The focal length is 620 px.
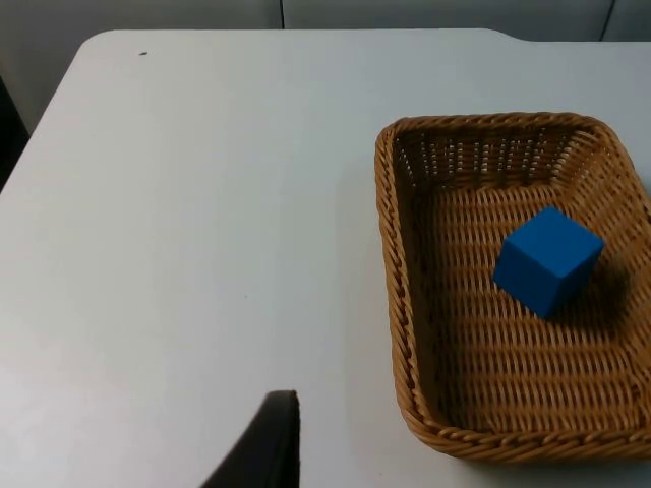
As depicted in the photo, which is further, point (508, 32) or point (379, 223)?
point (508, 32)

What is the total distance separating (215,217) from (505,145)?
0.854ft

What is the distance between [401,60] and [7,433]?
1.770 feet

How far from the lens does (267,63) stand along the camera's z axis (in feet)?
2.350

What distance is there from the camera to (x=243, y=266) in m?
0.516

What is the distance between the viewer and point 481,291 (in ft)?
1.583

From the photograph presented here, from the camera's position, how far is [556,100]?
65.7cm

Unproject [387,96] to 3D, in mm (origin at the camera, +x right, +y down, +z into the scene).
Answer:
(62, -171, 670)

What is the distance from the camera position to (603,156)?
0.510 m

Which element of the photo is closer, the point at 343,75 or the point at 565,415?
the point at 565,415

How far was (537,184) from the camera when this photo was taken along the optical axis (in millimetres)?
554

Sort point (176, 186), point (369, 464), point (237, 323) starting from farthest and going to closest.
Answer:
point (176, 186)
point (237, 323)
point (369, 464)

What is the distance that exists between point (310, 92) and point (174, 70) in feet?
0.531

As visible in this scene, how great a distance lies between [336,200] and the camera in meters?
0.565

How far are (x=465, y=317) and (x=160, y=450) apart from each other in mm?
234

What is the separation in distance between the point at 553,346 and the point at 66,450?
1.120ft

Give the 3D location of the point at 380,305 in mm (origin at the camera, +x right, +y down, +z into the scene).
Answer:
(41, 39, 487)

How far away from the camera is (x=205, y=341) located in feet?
1.538

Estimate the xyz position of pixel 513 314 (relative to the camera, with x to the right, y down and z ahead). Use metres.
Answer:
(0.137, 0.044, 0.467)

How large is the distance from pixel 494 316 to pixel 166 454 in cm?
25.1

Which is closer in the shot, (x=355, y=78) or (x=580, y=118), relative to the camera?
(x=580, y=118)

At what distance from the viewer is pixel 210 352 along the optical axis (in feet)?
1.518

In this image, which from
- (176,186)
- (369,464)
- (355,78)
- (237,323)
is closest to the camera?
(369,464)
